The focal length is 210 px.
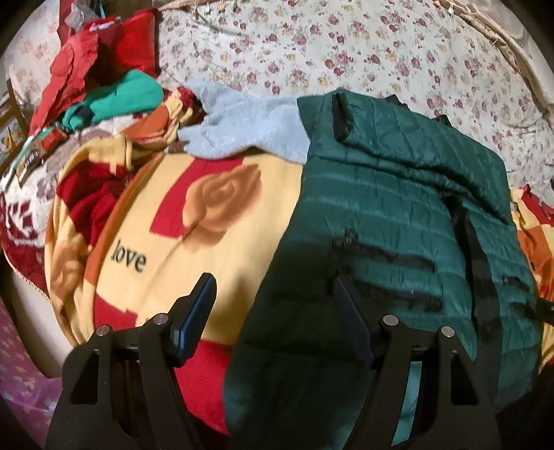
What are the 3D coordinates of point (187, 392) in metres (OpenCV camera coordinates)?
(-0.067, 0.128, 0.118)

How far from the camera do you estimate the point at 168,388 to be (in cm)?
4.2

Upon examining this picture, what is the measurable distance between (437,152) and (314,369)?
0.309 meters

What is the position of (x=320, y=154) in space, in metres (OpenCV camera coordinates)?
(0.061, -0.095, 0.266)

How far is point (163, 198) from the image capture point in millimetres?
249

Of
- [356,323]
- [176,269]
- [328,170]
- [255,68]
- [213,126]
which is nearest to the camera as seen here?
[356,323]

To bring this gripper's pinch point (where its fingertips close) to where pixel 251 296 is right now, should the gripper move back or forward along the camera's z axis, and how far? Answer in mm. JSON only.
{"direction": "forward", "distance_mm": 39}

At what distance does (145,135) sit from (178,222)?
0.758 feet

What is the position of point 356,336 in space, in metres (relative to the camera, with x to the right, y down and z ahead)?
(0.034, 0.045, 0.075)

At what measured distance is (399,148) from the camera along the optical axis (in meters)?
0.239

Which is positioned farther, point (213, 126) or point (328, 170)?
point (213, 126)

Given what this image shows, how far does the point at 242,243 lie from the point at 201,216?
66 millimetres

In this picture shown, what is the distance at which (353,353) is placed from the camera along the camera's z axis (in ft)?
0.397

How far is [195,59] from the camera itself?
413 millimetres

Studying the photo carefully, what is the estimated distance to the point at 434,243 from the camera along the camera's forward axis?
182 millimetres

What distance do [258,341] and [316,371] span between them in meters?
0.045

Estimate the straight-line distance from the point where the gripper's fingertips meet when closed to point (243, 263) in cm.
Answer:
6.1

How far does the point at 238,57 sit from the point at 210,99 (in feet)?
0.533

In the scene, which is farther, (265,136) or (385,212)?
(265,136)

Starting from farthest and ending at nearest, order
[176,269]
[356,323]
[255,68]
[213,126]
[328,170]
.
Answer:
[255,68] → [213,126] → [328,170] → [176,269] → [356,323]

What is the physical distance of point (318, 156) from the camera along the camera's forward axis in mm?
267

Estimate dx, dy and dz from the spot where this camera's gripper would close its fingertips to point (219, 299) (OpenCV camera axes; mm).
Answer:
(-46, 26, 38)

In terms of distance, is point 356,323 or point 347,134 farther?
point 347,134

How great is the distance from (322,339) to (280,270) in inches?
2.44

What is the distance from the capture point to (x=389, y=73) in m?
0.342

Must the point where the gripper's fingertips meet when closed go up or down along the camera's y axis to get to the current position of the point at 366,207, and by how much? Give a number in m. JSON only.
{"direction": "up", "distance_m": 0.056}

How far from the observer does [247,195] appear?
0.777 feet
